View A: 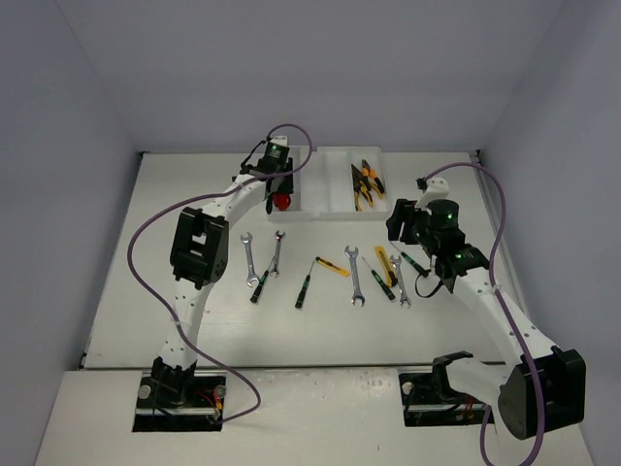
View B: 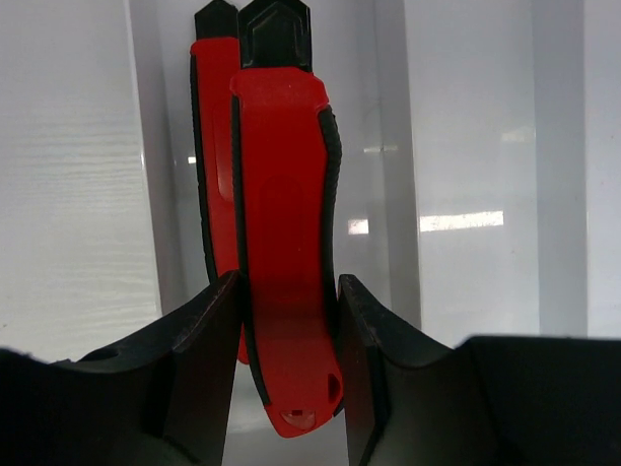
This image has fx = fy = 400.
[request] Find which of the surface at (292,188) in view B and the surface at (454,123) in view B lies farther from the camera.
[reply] surface at (454,123) in view B
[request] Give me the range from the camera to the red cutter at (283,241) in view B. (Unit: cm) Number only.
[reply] 11.5
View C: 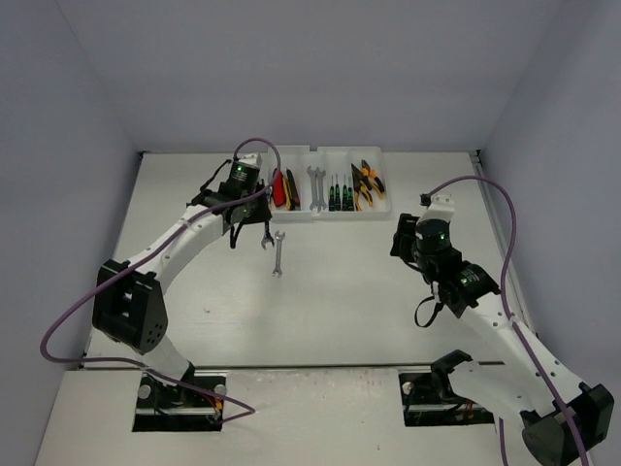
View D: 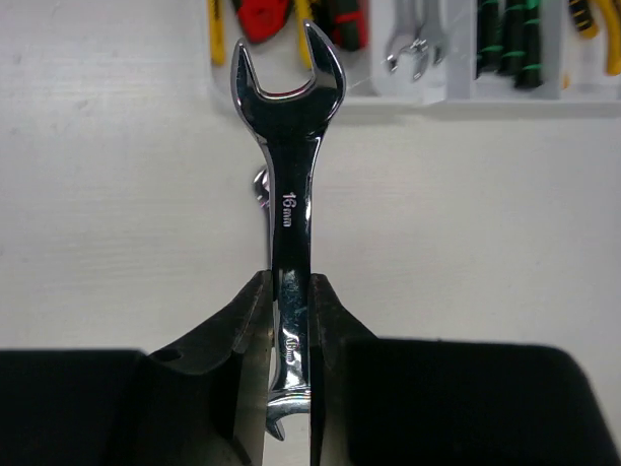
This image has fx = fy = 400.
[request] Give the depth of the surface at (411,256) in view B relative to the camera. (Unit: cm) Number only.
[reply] 19.3
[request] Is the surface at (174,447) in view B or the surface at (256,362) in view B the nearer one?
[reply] surface at (174,447) in view B
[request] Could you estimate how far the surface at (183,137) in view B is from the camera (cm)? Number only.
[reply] 17.3
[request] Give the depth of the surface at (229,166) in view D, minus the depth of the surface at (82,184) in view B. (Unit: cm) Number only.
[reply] 9.5
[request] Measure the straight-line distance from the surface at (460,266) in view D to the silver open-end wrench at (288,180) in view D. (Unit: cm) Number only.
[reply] 24.9
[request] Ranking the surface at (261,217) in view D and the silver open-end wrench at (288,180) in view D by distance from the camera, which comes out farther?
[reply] surface at (261,217) in view D
